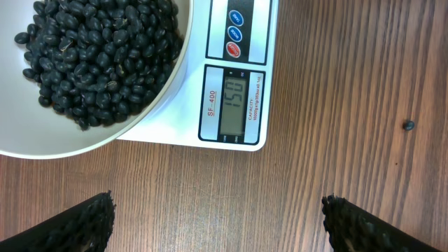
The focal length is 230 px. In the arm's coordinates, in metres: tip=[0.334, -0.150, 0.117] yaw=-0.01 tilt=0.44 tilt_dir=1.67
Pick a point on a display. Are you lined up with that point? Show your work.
Display: pixel (232, 115)
Going straight down, the gripper lands at: (230, 159)
Error right in the picture ≈ 0.003 m
Error up in the picture ≈ 0.042 m
Picture right, in the arm's axes = (cos(yaw), sin(yaw)) = (cos(-0.01), sin(-0.01)) = (1.000, -0.010)
Picture up, in the arm's axes = (-sin(yaw), cos(yaw)) = (0.010, 1.000)
Move = error right × picture right + error up × picture up = 0.003 × (1.000, -0.010) + 0.042 × (0.010, 1.000) = (0.003, 0.042) m
Target = tip + move = (0.334, -0.150) + (0.003, 0.042) = (0.337, -0.108) m
Distance to move = √(0.003² + 0.042²) = 0.042 m
Lined up (within 0.02 m)? 0.042 ≥ 0.02, so no
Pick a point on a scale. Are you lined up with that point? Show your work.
Scale: pixel (213, 116)
Going straight down, the gripper lands at: (230, 159)
Error right in the picture ≈ -0.014 m
Error up in the picture ≈ 0.041 m
Picture right, in the arm's axes = (cos(yaw), sin(yaw)) = (cos(-0.01), sin(-0.01)) = (1.000, -0.010)
Picture up, in the arm's axes = (-sin(yaw), cos(yaw)) = (0.010, 1.000)
Move = error right × picture right + error up × picture up = -0.014 × (1.000, -0.010) + 0.041 × (0.010, 1.000) = (-0.014, 0.041) m
Target = tip + move = (0.334, -0.150) + (-0.014, 0.041) = (0.320, -0.109) m
Distance to move = √((-0.014)² + 0.041²) = 0.043 m
Lined up (within 0.02 m)? 0.043 ≥ 0.02, so no
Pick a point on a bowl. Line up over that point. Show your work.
Bowl: pixel (40, 136)
Going straight down, the gripper lands at: (230, 159)
Error right in the picture ≈ -0.124 m
Error up in the picture ≈ 0.026 m
Picture right, in the arm's axes = (cos(yaw), sin(yaw)) = (cos(-0.01), sin(-0.01)) = (1.000, -0.010)
Picture up, in the arm's axes = (-sin(yaw), cos(yaw)) = (0.010, 1.000)
Move = error right × picture right + error up × picture up = -0.124 × (1.000, -0.010) + 0.026 × (0.010, 1.000) = (-0.124, 0.027) m
Target = tip + move = (0.334, -0.150) + (-0.124, 0.027) = (0.210, -0.123) m
Distance to move = √((-0.124)² + 0.027²) = 0.127 m
Lined up before moving (within 0.02 m)? 0.127 ≥ 0.02, so no
